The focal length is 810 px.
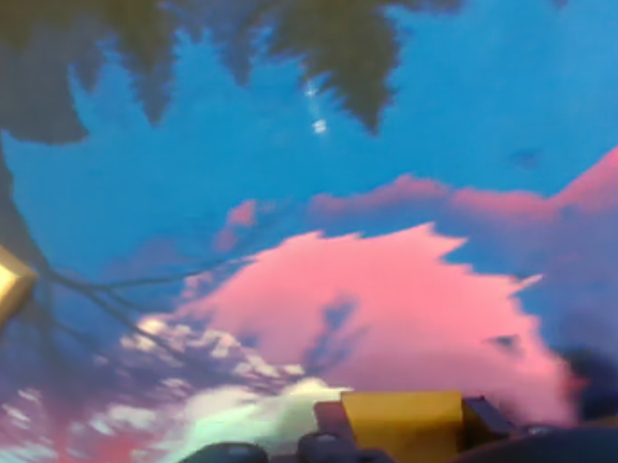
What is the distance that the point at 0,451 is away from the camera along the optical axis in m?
0.333

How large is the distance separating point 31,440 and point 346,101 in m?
0.192

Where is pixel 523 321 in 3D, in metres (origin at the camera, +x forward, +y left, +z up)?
(0.338, -0.087, -0.037)

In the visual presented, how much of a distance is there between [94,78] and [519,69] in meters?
0.174

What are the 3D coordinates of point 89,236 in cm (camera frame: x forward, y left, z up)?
(33.4, 9.1, -0.2)

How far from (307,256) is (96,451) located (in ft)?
0.390

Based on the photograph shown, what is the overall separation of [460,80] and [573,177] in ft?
0.199

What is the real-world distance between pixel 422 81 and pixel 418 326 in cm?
10.0

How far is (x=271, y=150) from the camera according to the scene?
13.19 inches

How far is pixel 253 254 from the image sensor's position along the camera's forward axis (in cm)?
33.5

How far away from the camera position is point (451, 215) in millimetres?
337

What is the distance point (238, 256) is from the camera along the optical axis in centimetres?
33.5

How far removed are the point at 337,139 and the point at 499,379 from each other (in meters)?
0.118

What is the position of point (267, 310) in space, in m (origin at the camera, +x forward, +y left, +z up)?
(0.335, 0.017, -0.033)

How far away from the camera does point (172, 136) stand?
0.334 meters

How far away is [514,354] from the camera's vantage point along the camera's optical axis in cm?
33.8

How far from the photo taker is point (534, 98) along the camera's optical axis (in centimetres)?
33.7

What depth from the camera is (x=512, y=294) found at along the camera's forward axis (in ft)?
1.108
